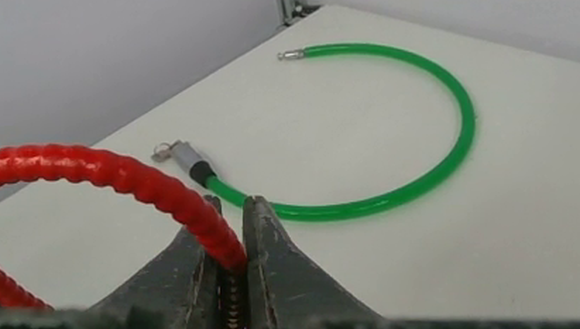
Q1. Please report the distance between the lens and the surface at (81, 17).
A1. 26.6 in.

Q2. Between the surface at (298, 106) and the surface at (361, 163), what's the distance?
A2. 4.9 in.

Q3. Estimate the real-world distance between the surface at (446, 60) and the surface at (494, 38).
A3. 2.5 in.

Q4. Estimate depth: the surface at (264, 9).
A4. 34.2 in.

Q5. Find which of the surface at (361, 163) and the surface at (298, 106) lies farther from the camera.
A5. The surface at (298, 106).

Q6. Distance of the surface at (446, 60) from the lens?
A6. 26.2 in.

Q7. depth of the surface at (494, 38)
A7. 26.8 in.

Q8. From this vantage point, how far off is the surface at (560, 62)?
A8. 24.4 in.

